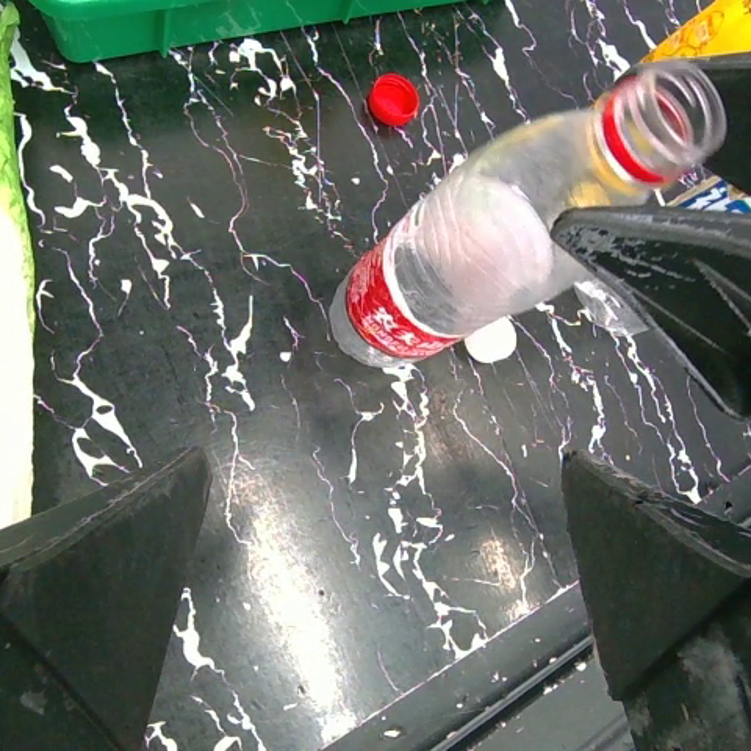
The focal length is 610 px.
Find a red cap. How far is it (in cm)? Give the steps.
Position in the image: (395, 102)
Opposite edges: (371, 89), (416, 111)
Size in pixels = √((416 - 371)² + (111 - 89)²) = 50 px
True size ≈ 3.3 cm
Depth = focal length × true size / size in pixels = 610 × 3.3 / 50 = 40.3 cm
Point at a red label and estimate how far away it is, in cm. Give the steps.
Position in the image: (377, 319)
Opposite edges: (355, 268), (424, 357)
Size in pixels = √((424 - 355)² + (357 - 268)²) = 113 px
True size ≈ 5.6 cm
Depth = focal length × true size / size in pixels = 610 × 5.6 / 113 = 30.2 cm
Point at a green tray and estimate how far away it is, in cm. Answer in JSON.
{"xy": [93, 30], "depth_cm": 30.7}
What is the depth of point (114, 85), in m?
0.337
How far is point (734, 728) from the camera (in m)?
0.078
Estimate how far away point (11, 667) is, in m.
0.073
